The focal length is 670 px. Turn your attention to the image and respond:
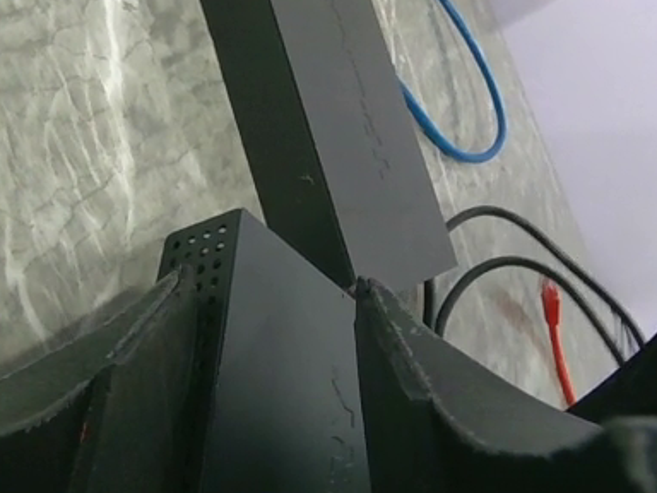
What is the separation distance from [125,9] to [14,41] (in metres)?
0.04

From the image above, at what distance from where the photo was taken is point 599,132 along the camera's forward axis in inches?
30.54

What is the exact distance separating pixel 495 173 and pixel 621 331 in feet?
1.38

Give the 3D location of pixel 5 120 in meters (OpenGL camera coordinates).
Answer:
(-0.069, 0.027, -0.139)

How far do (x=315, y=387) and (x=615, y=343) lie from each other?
0.68 meters

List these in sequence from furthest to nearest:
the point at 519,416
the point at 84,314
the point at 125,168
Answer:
the point at 125,168 > the point at 84,314 > the point at 519,416

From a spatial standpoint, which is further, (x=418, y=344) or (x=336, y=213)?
(x=336, y=213)

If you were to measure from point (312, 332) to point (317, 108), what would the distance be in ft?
0.25

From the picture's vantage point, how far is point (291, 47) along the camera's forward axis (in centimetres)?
21.0

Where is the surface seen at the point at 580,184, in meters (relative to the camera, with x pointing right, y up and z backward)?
(0.300, 0.075, -0.805)

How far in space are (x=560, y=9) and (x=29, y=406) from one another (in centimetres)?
78.3

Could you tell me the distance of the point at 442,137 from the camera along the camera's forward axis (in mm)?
397

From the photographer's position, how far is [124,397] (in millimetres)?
90

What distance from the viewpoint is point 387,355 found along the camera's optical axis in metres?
0.10

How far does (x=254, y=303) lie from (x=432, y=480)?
0.316ft

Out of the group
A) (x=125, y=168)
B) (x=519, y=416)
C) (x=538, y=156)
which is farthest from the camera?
(x=538, y=156)

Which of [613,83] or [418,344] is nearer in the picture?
[418,344]

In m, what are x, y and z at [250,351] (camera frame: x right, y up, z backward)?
(-0.017, -0.023, -0.150)

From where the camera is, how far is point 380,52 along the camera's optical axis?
28.2 cm

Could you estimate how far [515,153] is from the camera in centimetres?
60.1

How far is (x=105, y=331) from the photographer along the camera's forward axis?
0.343 feet

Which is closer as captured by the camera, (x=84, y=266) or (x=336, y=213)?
(x=84, y=266)

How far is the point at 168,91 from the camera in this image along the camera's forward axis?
0.19 metres
